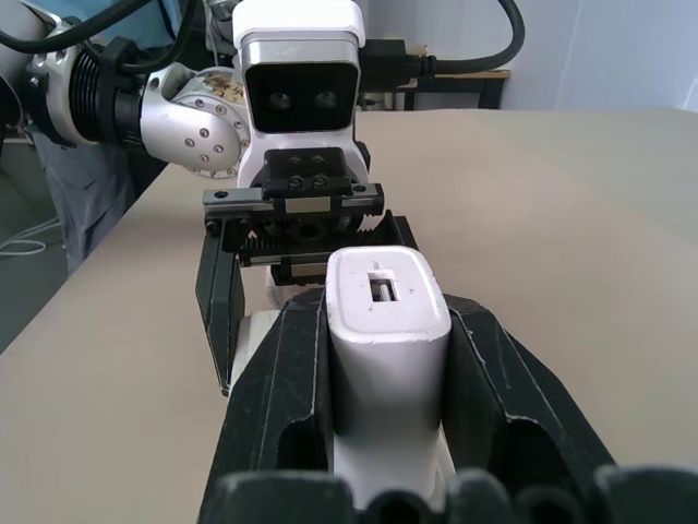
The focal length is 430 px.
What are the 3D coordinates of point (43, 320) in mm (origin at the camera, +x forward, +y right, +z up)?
(245, -172, -34)

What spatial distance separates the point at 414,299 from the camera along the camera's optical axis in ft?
0.272

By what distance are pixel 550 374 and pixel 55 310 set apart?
279 millimetres

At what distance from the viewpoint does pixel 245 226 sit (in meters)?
0.185

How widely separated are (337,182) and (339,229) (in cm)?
2.3

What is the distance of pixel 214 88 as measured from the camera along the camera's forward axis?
261 mm

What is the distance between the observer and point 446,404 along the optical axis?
79 millimetres

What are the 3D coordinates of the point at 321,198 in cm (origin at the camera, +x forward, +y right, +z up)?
(17.4, -0.9, 2.5)

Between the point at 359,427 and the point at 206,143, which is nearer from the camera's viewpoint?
the point at 359,427

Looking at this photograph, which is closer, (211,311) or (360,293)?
(360,293)

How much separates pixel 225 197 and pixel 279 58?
60 millimetres

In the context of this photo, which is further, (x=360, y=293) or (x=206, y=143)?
(x=206, y=143)

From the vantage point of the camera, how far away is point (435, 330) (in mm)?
75

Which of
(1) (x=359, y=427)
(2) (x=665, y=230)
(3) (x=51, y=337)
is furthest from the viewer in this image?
(2) (x=665, y=230)

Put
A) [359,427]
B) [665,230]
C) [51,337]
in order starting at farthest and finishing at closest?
[665,230] > [51,337] > [359,427]

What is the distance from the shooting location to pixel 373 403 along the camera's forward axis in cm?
7.8

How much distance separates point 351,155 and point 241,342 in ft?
0.309

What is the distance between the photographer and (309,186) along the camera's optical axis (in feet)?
0.570

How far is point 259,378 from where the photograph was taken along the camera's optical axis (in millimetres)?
63

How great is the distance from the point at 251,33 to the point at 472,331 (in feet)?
0.431

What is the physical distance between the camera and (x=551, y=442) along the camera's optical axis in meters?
0.058

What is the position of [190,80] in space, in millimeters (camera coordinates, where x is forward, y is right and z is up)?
(271, -97, 115)
